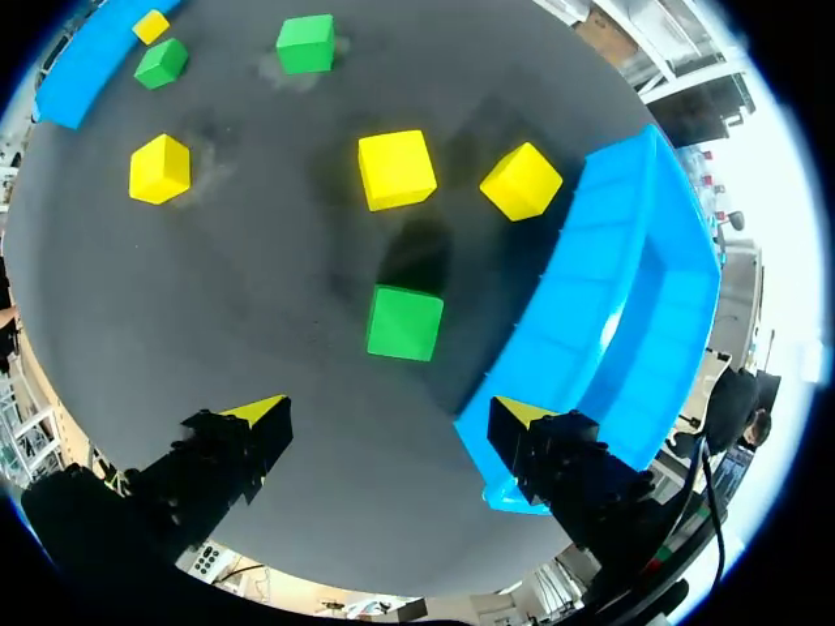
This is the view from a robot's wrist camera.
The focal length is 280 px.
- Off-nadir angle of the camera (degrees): 14
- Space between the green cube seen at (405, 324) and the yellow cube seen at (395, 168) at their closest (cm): 3.5
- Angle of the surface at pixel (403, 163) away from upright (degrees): 88
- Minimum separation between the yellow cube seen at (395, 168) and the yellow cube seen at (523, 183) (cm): 3.3
